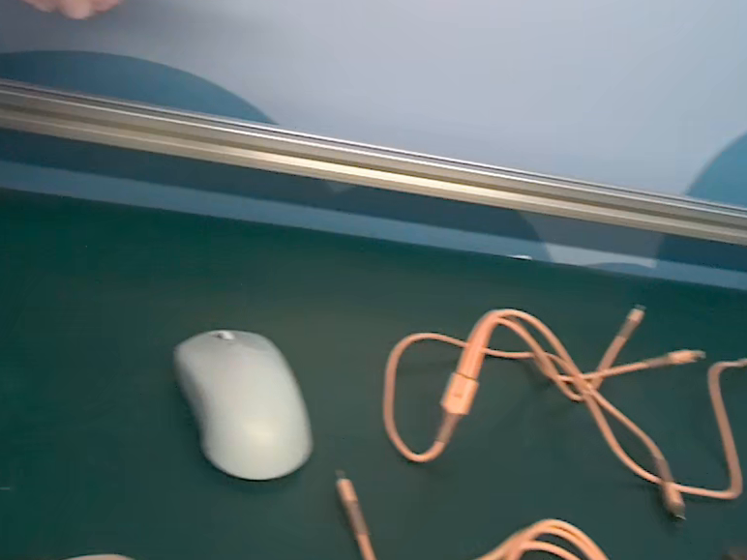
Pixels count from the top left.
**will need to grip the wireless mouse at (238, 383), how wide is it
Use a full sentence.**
A grasp on the wireless mouse at (238, 383) requires a jaw opening of about 5.5 centimetres.

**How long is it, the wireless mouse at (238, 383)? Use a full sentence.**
The real-world length of the wireless mouse at (238, 383) comes to approximately 8.7 centimetres.

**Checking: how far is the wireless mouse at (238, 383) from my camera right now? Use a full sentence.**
The distance from the camera to the wireless mouse at (238, 383) comes out to 35.5 centimetres.

